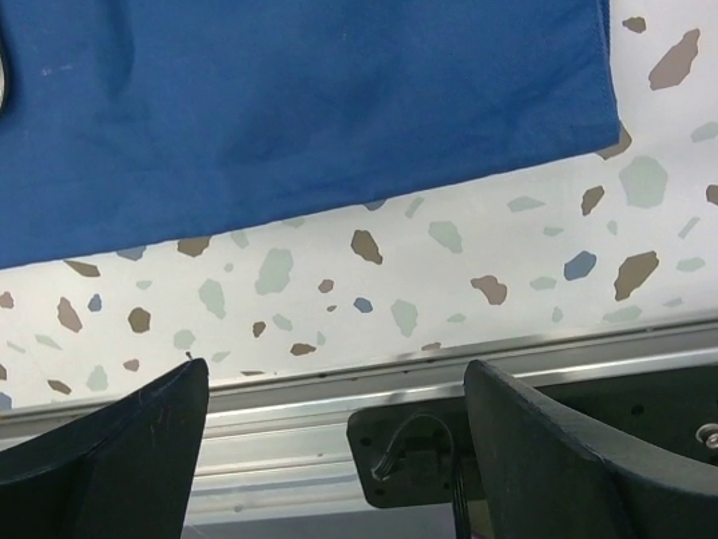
[INFO] the blue cloth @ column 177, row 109 sideways correction: 6.5 centimeters left
[INFO] the black bracket along-axis offset from fingertips: 5.1 centimeters
[INFO] the black bracket L/R of the fingertips: right
[INFO] fingertips to the blue cloth along approach axis: 11.7 centimeters
